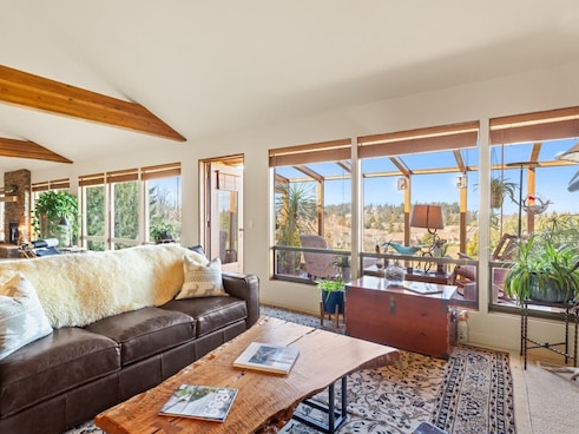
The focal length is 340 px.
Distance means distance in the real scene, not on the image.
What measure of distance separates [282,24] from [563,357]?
343 centimetres

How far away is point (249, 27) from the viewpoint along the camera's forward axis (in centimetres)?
278

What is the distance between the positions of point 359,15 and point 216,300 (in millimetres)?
2487

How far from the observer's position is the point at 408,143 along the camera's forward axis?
11.4 feet

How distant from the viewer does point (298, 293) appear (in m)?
4.12

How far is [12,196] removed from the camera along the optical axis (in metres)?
8.46

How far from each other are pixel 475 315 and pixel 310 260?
1752 mm

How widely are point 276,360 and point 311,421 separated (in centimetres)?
50

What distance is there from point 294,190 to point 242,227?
96cm

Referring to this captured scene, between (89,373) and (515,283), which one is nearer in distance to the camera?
(89,373)

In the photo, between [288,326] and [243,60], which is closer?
[288,326]

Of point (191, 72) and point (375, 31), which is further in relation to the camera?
point (191, 72)

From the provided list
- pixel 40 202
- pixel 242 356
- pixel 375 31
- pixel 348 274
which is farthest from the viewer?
pixel 40 202

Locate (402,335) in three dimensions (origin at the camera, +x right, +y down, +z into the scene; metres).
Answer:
(0.94, 0.99, 2.92)

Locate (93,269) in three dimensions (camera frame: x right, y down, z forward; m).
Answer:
(-1.47, 0.39, 2.42)

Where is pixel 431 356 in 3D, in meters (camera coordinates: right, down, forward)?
(1.12, 1.12, 2.80)

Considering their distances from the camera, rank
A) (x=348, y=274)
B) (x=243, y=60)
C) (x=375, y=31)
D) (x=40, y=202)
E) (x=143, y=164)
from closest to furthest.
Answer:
(x=375, y=31), (x=243, y=60), (x=348, y=274), (x=143, y=164), (x=40, y=202)

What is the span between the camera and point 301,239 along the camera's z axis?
4.23m

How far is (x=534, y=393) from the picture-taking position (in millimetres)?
2306

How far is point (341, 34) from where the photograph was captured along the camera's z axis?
2.71 m

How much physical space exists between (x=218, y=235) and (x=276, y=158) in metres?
1.78

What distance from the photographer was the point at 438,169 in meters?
3.45

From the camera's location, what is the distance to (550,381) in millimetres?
2461
